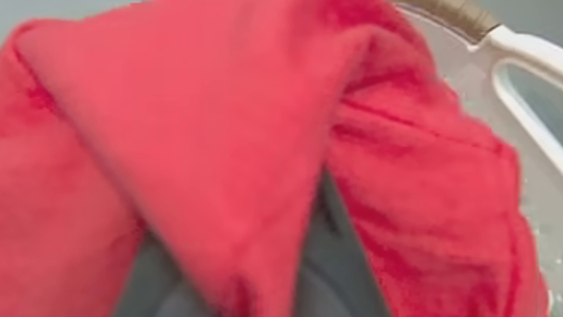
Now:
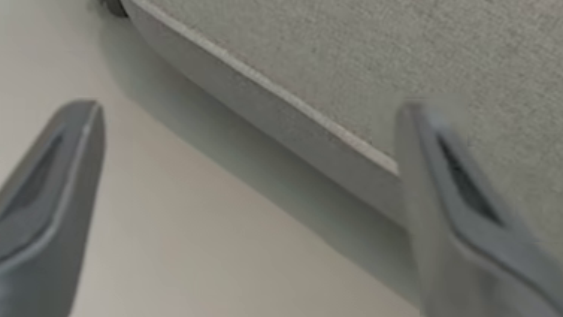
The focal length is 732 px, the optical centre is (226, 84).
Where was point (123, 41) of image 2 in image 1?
out of view
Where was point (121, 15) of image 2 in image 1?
out of view
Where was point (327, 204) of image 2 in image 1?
out of view
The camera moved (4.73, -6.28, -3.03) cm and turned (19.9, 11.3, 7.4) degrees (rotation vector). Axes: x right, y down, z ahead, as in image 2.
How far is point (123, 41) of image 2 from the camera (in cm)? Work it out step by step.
In image 1: out of view, so can't triangulate
Estimated depth ≈ 63.6 cm
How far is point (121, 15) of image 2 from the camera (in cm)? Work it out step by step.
In image 1: out of view, so can't triangulate
Estimated depth ≈ 65.7 cm
